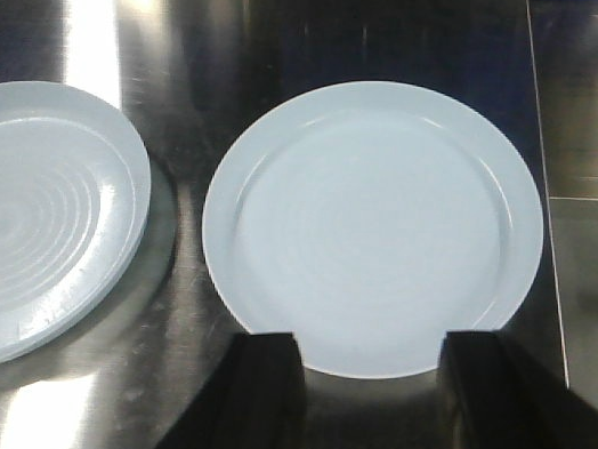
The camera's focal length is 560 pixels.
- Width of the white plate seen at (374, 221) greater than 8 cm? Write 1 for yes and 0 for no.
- 1
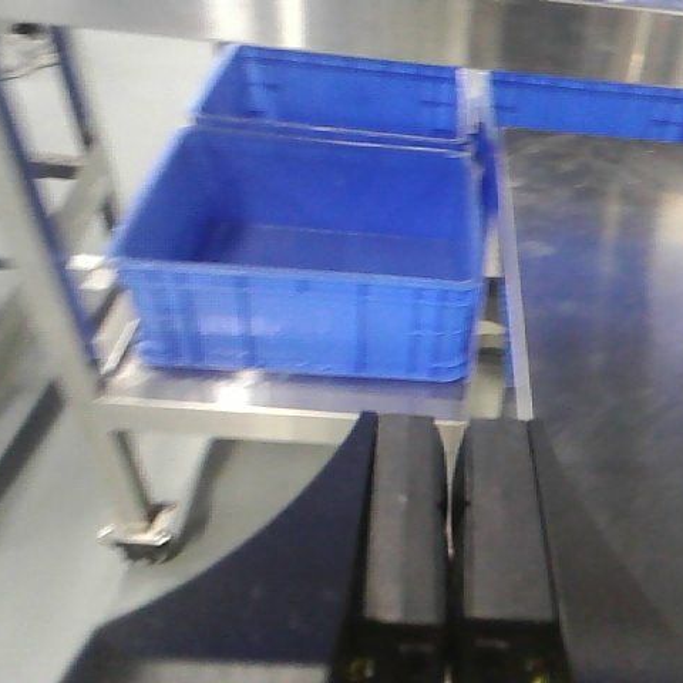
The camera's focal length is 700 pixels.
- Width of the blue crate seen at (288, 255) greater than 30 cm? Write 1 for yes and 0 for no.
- 1
